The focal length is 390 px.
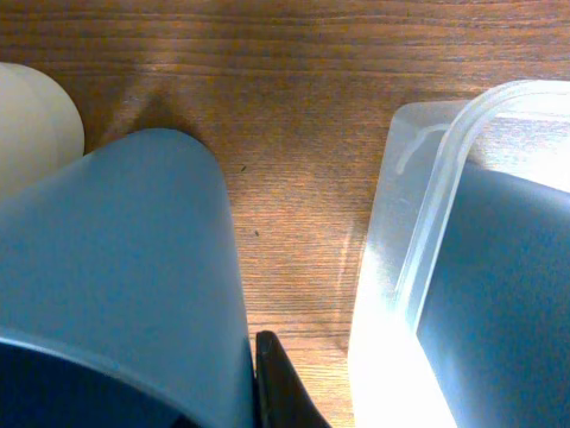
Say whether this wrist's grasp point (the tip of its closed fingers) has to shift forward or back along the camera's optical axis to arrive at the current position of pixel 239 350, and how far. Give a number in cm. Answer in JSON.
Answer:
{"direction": "back", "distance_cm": 1.9}

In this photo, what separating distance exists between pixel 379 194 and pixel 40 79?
182 mm

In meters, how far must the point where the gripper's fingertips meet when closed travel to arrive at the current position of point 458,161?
0.074

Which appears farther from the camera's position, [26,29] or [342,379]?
[342,379]

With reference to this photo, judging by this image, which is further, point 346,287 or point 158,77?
point 346,287

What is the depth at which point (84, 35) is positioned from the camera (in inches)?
7.29

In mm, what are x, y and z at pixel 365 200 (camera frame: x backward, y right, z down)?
(-215, 43, -7)

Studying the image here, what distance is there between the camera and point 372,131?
0.666ft

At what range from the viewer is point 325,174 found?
0.690 ft

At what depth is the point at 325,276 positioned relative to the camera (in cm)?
23.1

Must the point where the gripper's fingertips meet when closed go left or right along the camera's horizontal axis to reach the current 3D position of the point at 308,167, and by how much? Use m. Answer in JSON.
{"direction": "right", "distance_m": 0.021}

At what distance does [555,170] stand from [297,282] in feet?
0.488

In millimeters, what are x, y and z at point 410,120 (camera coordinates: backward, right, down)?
(-187, 59, -44)

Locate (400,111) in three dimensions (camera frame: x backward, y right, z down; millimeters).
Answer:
(-196, 57, -51)

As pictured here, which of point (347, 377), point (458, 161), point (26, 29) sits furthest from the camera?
point (347, 377)

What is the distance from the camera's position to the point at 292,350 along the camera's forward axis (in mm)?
248

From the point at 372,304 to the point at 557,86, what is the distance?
0.512 ft

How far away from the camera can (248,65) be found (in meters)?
0.191

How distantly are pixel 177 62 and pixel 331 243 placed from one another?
127mm

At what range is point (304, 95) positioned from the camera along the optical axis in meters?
0.197

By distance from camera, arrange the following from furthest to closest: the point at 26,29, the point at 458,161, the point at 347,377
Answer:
the point at 347,377 > the point at 26,29 > the point at 458,161

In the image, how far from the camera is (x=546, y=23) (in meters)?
0.187

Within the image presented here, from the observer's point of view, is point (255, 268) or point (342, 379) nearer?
point (255, 268)

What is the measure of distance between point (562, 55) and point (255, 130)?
0.150 metres

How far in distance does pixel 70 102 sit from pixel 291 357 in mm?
198

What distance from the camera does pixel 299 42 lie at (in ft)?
0.618

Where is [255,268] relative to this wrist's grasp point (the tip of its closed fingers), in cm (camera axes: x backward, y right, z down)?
(-13.4, -0.9, -0.2)
